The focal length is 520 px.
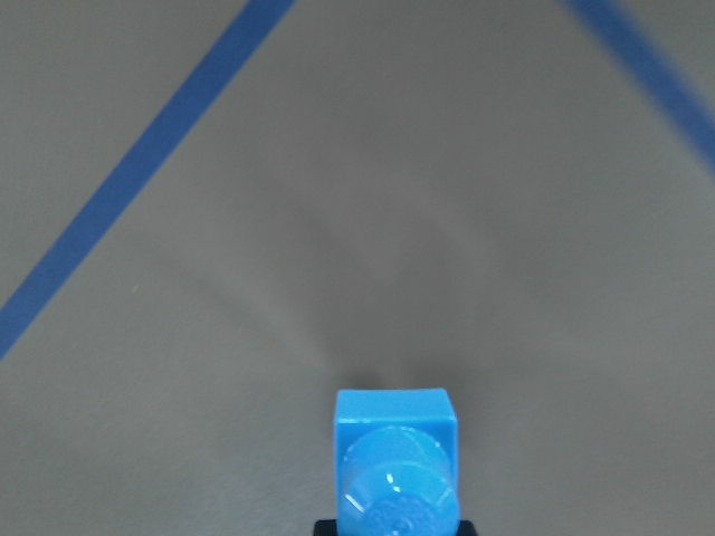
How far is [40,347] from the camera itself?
0.176 meters

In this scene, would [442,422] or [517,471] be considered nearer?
[442,422]

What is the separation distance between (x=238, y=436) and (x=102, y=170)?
10.0 cm

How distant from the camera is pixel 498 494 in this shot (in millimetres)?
183

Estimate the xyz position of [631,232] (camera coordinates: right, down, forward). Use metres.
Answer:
(0.089, -0.012, 0.169)

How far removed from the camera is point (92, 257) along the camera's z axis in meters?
0.172

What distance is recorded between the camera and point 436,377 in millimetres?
176

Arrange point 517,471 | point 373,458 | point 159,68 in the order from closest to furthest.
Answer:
1. point 373,458
2. point 159,68
3. point 517,471

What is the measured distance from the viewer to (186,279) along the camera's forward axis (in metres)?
0.172

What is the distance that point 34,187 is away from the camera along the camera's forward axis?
0.168 meters

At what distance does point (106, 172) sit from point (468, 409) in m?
0.143

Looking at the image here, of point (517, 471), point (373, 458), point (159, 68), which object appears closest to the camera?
point (373, 458)

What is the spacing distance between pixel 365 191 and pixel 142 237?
75mm

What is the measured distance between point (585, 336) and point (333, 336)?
0.084 m

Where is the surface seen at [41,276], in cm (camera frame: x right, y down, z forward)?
(-10.5, 0.2, 17.3)

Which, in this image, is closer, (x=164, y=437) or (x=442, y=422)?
(x=442, y=422)

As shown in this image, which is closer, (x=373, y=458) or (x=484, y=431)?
(x=373, y=458)

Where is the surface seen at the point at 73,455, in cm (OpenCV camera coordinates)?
(-10.0, 6.5, 18.3)

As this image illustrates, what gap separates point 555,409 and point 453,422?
0.050m

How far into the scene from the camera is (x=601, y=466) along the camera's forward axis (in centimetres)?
18.1

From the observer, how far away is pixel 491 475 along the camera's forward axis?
0.182 m

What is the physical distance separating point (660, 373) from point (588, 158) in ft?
0.252

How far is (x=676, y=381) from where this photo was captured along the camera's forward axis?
0.575ft
